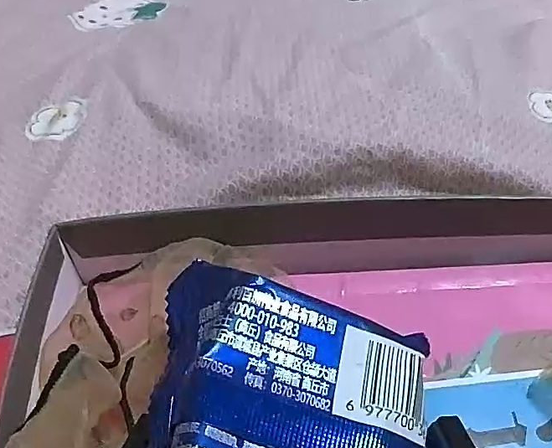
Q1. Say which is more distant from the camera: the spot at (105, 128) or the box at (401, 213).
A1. The spot at (105, 128).

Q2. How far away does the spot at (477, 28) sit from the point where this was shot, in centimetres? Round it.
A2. 33 centimetres.

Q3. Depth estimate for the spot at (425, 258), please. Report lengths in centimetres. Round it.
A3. 18 centimetres.

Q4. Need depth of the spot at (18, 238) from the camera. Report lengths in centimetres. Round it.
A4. 20 centimetres.

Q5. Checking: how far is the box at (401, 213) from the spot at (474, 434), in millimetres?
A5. 78 millimetres.

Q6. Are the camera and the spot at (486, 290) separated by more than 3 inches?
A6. Yes.

